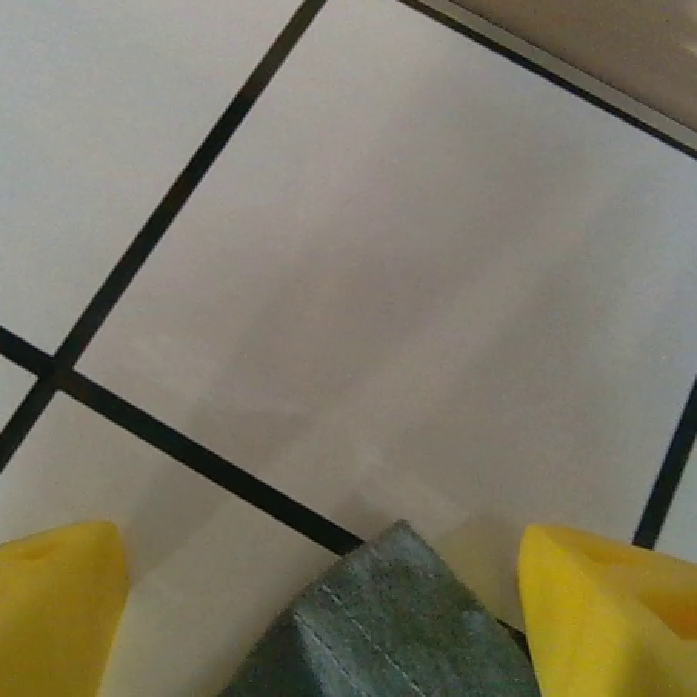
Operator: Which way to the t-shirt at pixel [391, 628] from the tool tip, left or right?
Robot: Right
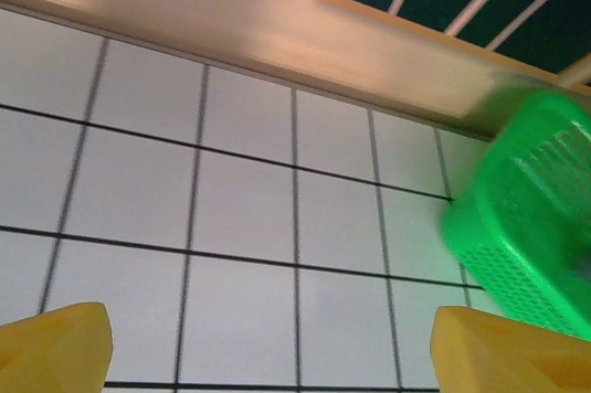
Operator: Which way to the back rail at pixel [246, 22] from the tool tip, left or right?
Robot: Left
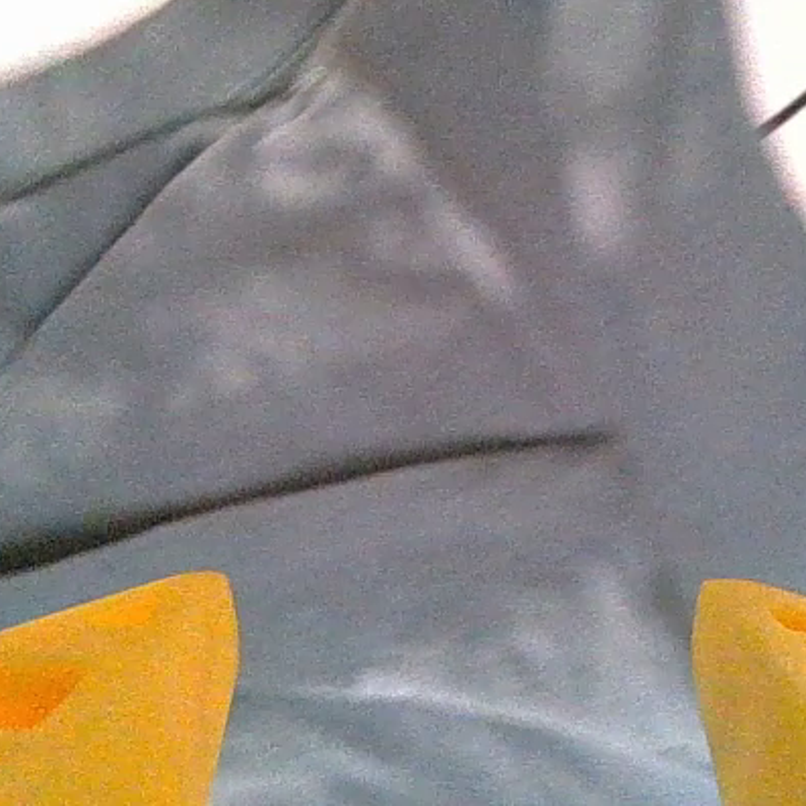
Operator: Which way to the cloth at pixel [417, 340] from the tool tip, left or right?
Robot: Left
